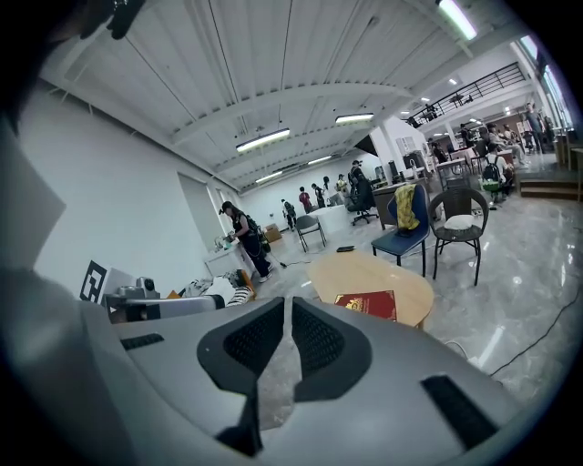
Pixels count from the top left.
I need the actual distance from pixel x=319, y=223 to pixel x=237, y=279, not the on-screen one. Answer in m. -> 1.92
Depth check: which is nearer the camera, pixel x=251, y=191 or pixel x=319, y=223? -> pixel x=319, y=223
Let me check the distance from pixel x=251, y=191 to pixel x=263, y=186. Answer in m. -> 0.51
